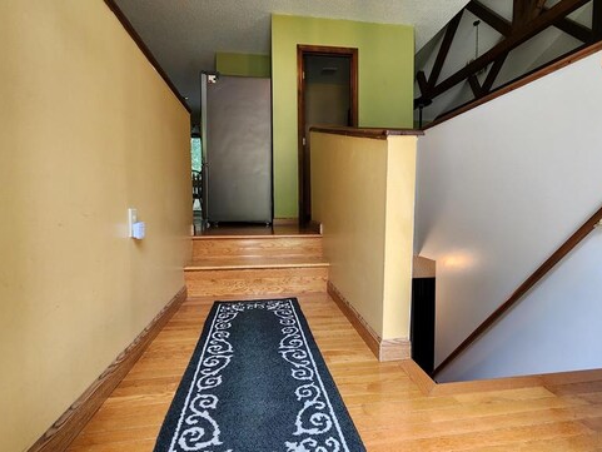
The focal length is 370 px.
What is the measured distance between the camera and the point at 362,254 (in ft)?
6.56

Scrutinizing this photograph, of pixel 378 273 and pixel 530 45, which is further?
pixel 530 45

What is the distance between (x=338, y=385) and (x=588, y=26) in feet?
12.9

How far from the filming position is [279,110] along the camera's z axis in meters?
4.13

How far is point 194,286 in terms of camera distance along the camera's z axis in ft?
8.69

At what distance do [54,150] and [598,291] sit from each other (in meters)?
2.42

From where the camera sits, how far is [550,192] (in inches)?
82.9

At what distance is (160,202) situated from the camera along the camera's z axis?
2.08m

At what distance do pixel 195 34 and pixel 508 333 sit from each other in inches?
176

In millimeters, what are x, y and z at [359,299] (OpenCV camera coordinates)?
(333, 414, 2037)

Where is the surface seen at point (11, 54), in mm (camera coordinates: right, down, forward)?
(-709, -421, 924)

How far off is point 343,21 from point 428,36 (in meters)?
1.15

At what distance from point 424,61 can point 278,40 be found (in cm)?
286

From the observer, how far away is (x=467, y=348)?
290 cm

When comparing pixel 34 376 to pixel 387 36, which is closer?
pixel 34 376

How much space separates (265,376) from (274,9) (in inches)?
146

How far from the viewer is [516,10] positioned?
3.83 meters

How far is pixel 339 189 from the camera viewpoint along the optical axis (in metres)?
2.58

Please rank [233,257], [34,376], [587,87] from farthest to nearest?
[233,257]
[587,87]
[34,376]

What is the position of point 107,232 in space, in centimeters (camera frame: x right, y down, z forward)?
(-74, 2, 142)

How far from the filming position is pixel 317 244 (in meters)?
3.14

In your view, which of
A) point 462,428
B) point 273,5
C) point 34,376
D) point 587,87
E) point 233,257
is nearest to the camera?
point 34,376

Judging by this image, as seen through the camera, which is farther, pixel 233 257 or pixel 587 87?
pixel 233 257
